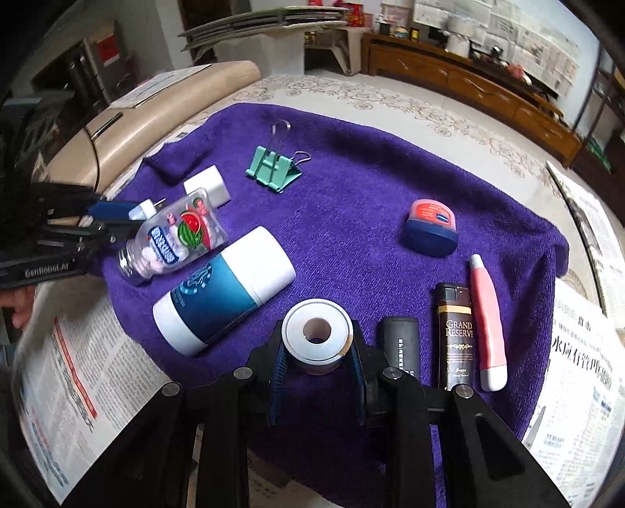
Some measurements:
[INFO] foreground pick, pixel (223, 346) vs pixel (363, 105): Pixel (223, 346).
[INFO] lens-to-pixel (164, 346) distance: 9.4 centimetres.
[INFO] pixel (312, 464) ↔ pixel (223, 346) distance: 8.1 centimetres.
[INFO] pixel (312, 464) depth estimate: 9.0 centimetres.
[INFO] direct distance pixel (164, 346)–pixel (453, 310): 15.2 centimetres.
